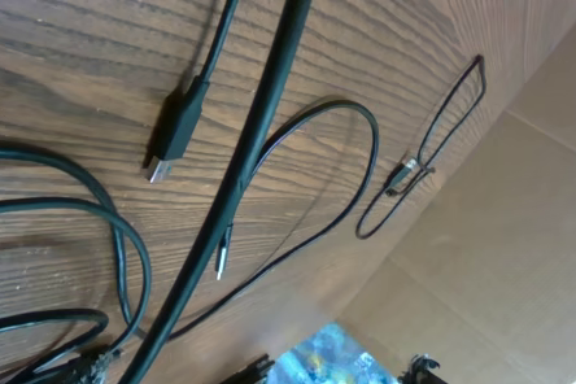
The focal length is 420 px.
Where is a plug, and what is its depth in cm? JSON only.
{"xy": [178, 121], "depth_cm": 17.2}
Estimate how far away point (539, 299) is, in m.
0.827
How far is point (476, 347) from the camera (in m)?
0.896
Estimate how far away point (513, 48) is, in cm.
54.4
